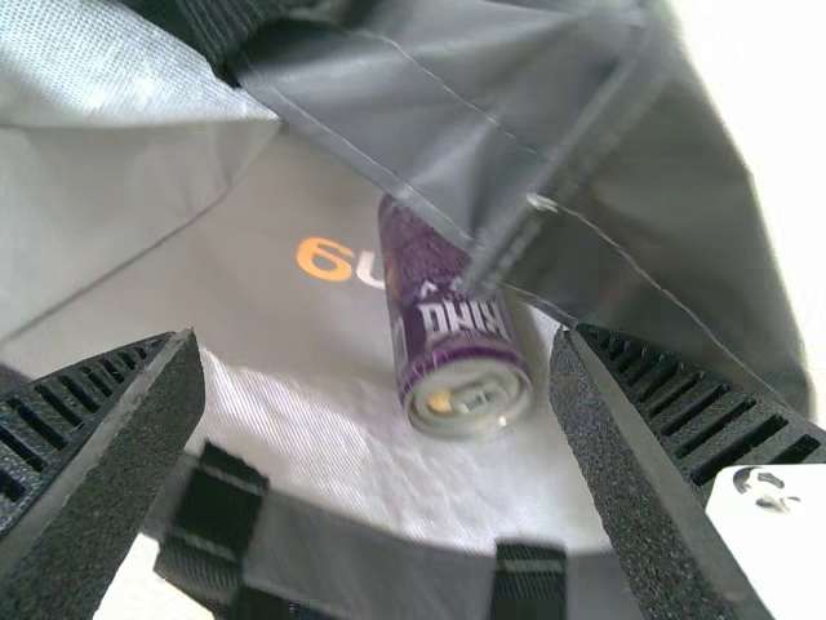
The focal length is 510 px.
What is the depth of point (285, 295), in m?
0.272
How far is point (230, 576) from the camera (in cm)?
15.9
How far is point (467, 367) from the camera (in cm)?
22.1
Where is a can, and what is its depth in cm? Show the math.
Location: (444, 302)
Edges: (390, 322), (504, 305)
Size in the image = √((504 - 390)² + (322 - 305)²) = 115 px
Actual size ≈ 5.7 cm
Depth = focal length × actual size / size in the image = 510 × 5.7 / 115 = 25.3 cm
